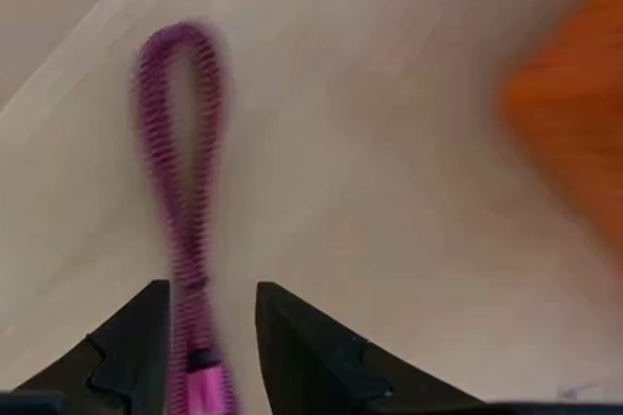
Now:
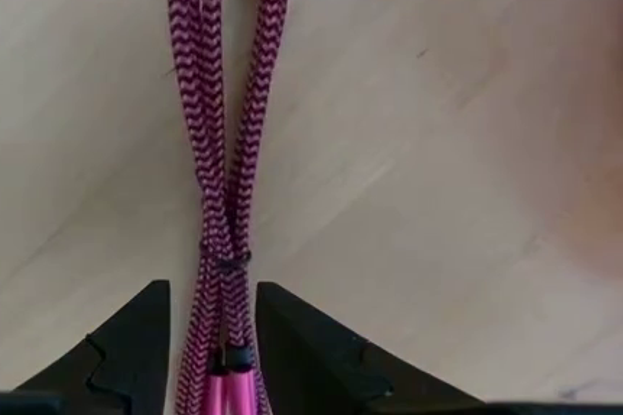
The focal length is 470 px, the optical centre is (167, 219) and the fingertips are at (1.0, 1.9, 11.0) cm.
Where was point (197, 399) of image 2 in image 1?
[177, 392]
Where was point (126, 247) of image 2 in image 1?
[122, 273]
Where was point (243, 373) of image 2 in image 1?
[209, 369]
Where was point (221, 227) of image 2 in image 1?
[190, 257]
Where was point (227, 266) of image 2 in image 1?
[197, 285]
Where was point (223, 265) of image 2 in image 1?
[194, 284]
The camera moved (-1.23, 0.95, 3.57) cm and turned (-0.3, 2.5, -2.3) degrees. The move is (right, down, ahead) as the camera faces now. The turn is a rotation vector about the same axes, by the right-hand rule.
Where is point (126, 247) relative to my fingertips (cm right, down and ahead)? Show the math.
Match in image 1: (122, 273)
Lens distortion: small
With the camera's turn undone = (122, 273) rotated by (0.3, -2.5, 2.3) degrees = (99, 269)
Shift in x = 99 - 126 = -27 px
Pixels from centre = 99 - 167 = -68 px
Depth = (focal length * move right - pixels from centre * move ahead) / shift = (470 * (-1.23) - (-68) * 3.57) / (-27) = (-578.1 - (-242.76)) / (-27) = -335.34 / (-27) = 12.4 cm
Right of the camera = (x - centre x) * depth / focal length = (126 - 167) * 12.4 / 470 = -1.1 cm
Down from the camera = (y - centre y) * depth / focal length = (247 - 219) * 12.4 / 470 = 0.7 cm
Offset = (right, down, depth) - fingertips = (-1.1, 0.7, 12.4) - (1.0, 1.9, 11.0) = (-2.1, -1.2, 1.4) cm
Would closing now pinch that exact spot? no
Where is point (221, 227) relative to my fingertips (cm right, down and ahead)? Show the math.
Match in image 1: (190, 257)
Lens distortion: small
With the camera's turn undone = (190, 257) rotated by (0.3, -2.5, 2.3) degrees = (168, 255)
Shift in x = 168 - 221 = -53 px
Pixels from centre = 168 - 167 = 1 px
Depth = (focal length * move right - pixels from centre * move ahead) / shift = (470 * (-1.23) - 1 * 3.57) / (-53) = (-578.1 - 3.57) / (-53) = -581.67 / (-53) = 11.0 cm
Right of the camera = (x - centre x) * depth / focal length = (221 - 167) * 11.0 / 470 = 1.3 cm
Down from the camera = (y - centre y) * depth / focal length = (227 - 219) * 11.0 / 470 = 0.2 cm
Offset = (right, down, depth) - fingertips = (1.3, 0.2, 11.0) - (1.0, 1.9, 11.0) = (0.3, -1.7, 0.0) cm
Would closing now pinch that exact spot? maybe
